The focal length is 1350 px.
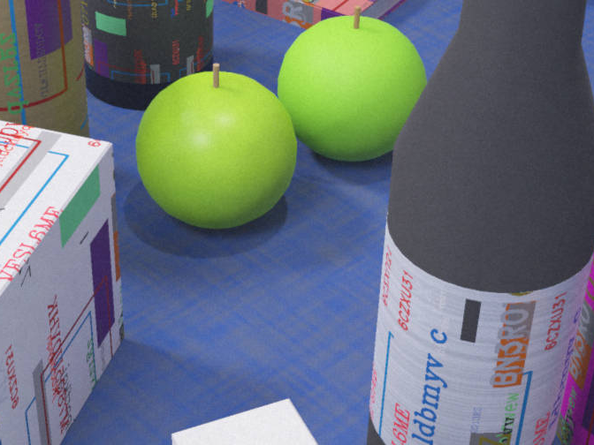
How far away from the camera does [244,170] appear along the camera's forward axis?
534 millimetres

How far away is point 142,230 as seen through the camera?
56.9 centimetres

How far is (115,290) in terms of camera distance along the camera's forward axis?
49.4cm

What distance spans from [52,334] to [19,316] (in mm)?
31

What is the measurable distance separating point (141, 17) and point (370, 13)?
0.484 feet

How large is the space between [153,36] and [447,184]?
0.966ft

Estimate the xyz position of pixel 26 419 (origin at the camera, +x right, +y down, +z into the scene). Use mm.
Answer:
(-87, 64, 435)

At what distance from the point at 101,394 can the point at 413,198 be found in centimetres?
17.8

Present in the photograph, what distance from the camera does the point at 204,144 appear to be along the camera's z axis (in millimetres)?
530

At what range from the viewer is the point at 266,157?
538mm

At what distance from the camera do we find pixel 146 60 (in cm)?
62.5

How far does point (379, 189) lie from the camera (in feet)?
1.960

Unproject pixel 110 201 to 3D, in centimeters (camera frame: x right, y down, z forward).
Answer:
(-6.5, -0.7, 47.0)

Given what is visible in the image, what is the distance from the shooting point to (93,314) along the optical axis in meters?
0.476

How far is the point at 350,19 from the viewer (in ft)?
1.948

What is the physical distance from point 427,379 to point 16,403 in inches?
5.14

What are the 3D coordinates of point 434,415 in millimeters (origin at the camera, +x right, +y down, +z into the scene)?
(41, 57, 398)

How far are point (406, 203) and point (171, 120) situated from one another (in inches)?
7.51
